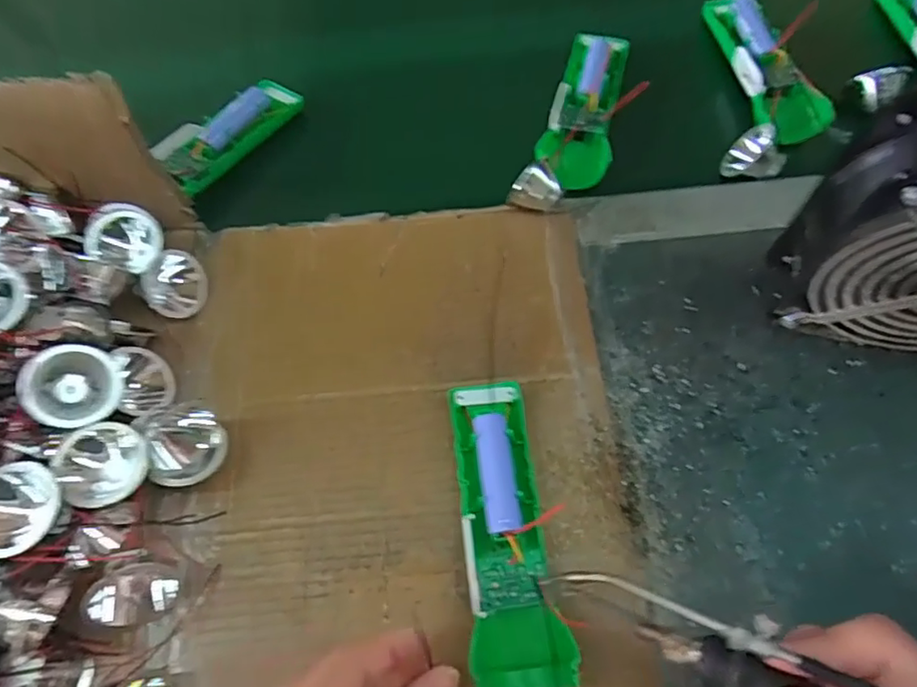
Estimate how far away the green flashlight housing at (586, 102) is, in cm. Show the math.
Endpoints: (619, 37), (564, 190)
Physical span ≈ 12.6 cm
Span in pixels = sqrt((619 - 564)^2 + (190 - 37)^2) = 163 px
Focal length ≈ 580 px
Depth = focal length * physical span / span in pixels = 580 * 12.6 / 163 = 44.8 cm
